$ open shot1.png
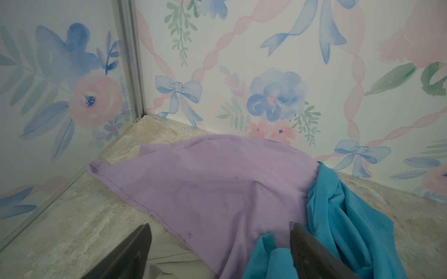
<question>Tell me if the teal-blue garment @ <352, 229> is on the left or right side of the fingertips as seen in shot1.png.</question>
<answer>right</answer>
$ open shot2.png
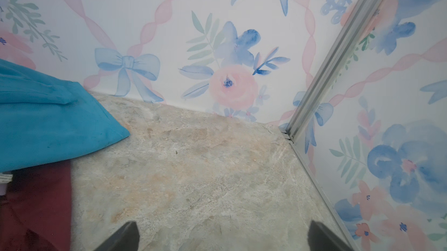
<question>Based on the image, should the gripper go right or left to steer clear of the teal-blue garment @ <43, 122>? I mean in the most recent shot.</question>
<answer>right</answer>
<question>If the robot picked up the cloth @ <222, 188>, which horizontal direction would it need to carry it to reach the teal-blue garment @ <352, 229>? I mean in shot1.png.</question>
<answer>right</answer>
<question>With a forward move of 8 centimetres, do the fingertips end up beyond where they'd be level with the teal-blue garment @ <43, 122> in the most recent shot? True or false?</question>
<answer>false</answer>
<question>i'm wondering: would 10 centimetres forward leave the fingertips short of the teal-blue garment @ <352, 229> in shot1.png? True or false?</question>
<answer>false</answer>
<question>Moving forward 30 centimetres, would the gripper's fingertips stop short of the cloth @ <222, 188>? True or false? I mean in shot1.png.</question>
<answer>false</answer>
